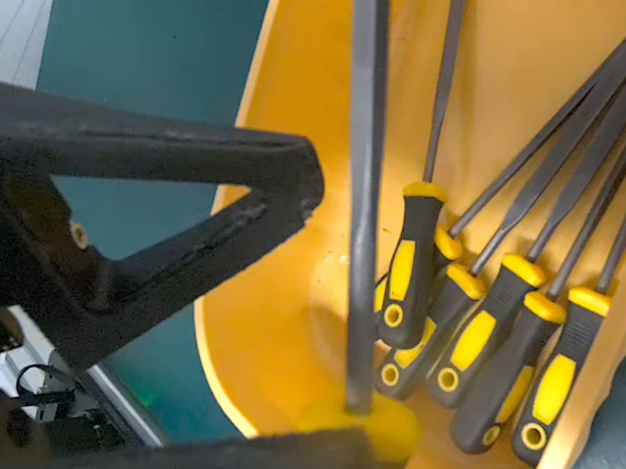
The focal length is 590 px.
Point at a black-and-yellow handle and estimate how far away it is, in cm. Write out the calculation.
Pixel: (549, 391)
Edges: (519, 458), (594, 291)
Size in pixels = sqrt((594 - 519)**2 + (458 - 291)**2) = 183 px
True size ~ 6.0 cm
Depth = focal length * true size / size in pixels = 590 * 6.0 / 183 = 19.3 cm
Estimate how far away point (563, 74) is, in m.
0.218
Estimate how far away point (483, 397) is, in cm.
21.8
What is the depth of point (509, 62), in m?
0.231
